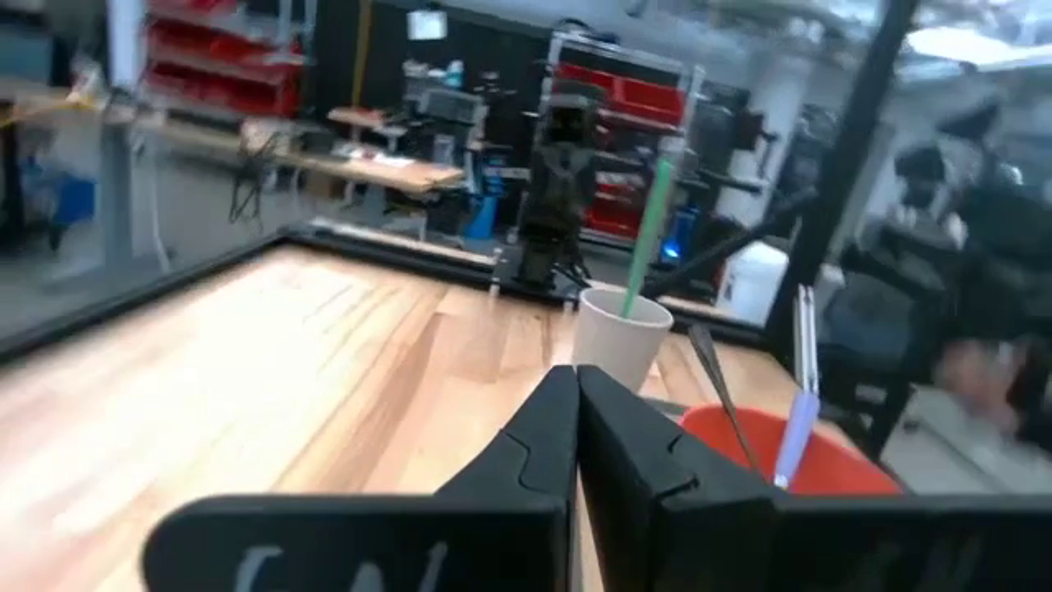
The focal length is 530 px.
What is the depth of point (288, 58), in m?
3.851
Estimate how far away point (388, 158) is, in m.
2.304
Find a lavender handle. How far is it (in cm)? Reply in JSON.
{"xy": [806, 403], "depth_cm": 40.7}
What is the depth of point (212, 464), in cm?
33.5
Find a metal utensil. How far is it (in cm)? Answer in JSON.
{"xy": [707, 352], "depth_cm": 43.5}
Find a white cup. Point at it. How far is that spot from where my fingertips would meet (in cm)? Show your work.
Where the fingertips would meet: pixel (579, 394), depth ≈ 11.0 cm
White cup: pixel (615, 342), depth ≈ 44.4 cm
Ahead = object depth − fingertip depth = 44.4 − 11.0 = 33.4 cm
Right of the fingertips ≈ 6.1 cm
Down from the fingertips ≈ 1.5 cm
Total distance = √(ahead² + right² + down²) = √(33.4² + 6.1² + 1.5²) = 34.0 cm
